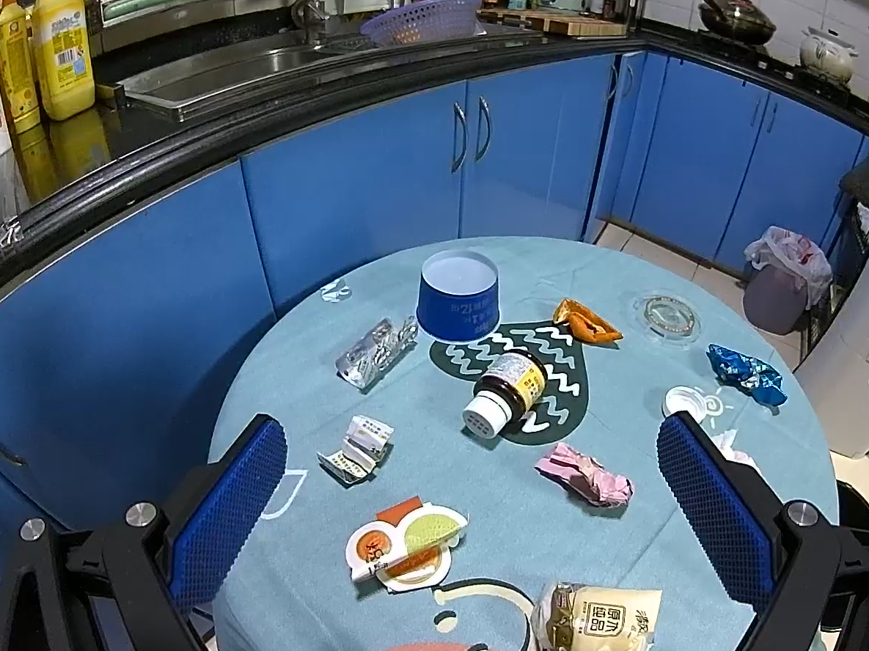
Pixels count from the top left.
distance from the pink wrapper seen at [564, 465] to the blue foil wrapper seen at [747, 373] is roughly 20.9 cm
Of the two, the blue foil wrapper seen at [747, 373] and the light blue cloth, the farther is the blue foil wrapper.
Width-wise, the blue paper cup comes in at 7.1 cm.
